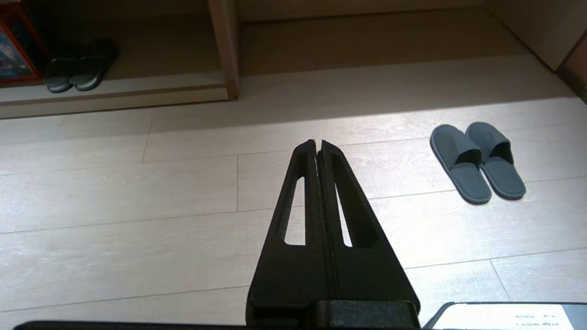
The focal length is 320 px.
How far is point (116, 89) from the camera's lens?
1.040 m

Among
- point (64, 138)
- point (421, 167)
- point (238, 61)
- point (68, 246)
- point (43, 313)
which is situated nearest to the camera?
point (43, 313)

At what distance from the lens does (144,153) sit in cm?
96.2

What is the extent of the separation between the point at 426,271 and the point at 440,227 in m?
0.130

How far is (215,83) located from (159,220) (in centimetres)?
48.6

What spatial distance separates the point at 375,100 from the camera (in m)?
1.098

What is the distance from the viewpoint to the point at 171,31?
125.1cm

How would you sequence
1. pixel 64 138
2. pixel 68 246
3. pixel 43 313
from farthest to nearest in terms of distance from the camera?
pixel 64 138 → pixel 68 246 → pixel 43 313

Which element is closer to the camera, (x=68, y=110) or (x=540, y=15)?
(x=68, y=110)

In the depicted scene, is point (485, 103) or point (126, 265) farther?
point (485, 103)

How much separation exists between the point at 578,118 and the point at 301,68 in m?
0.941

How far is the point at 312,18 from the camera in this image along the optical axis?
4.687ft

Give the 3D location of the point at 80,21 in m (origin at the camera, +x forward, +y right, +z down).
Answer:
(1.294, -0.892, -0.601)

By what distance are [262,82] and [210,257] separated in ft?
2.201

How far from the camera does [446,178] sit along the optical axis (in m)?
0.898

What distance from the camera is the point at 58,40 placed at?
47.07 inches

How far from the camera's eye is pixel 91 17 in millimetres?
1287

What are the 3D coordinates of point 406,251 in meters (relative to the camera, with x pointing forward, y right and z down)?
(0.768, 0.273, 0.209)

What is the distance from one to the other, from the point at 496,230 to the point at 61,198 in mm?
1167

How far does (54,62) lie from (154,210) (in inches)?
27.63

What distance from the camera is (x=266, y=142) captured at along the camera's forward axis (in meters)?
0.987

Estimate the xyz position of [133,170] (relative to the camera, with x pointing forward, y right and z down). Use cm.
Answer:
(92.3, -47.3, 1.6)

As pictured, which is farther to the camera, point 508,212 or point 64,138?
point 64,138
